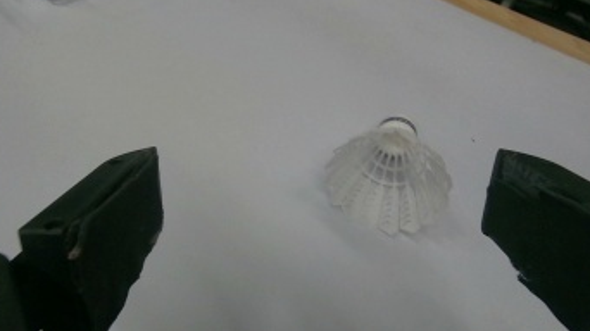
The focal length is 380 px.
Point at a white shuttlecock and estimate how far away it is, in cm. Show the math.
Pixel: (390, 183)
Edges: (352, 140), (423, 223)
Span in pixels = √((423 − 352)² + (223 − 140)²) = 109 px
Real span ≈ 7.1 cm
Distance = focal length × real span ÷ span in pixels = 380 × 7.1 ÷ 109 = 24.8 cm
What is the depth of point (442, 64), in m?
0.331
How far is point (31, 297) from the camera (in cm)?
6.2
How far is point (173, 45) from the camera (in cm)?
30.9
